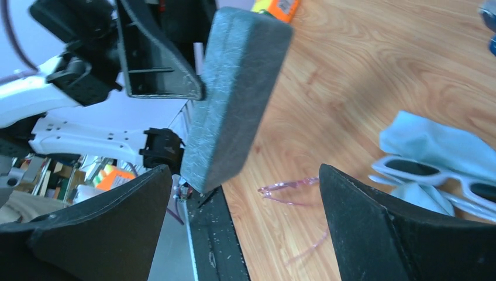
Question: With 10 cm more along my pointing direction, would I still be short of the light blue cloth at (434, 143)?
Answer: no

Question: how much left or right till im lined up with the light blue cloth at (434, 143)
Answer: right 0.198 m

